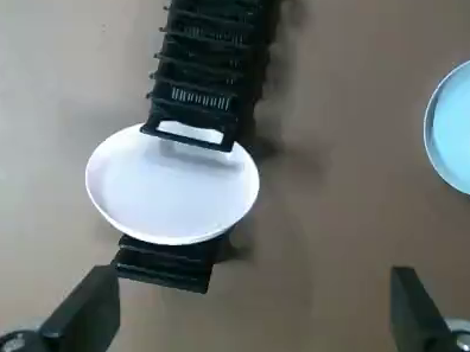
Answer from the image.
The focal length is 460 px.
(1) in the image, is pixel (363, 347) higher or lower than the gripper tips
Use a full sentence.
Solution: In the image, pixel (363, 347) appears lower than the gripper tips.
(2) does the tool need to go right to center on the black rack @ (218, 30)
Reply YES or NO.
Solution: NO
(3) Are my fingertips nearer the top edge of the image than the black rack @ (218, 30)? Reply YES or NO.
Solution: NO.
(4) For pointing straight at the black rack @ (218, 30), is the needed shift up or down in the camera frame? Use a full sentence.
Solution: To aim directly at the black rack @ (218, 30), the end effector must shift, in its own camera frame, up.
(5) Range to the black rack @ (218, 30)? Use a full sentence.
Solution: Looking through the camera, the black rack @ (218, 30) is about 54.1 centimetres away.
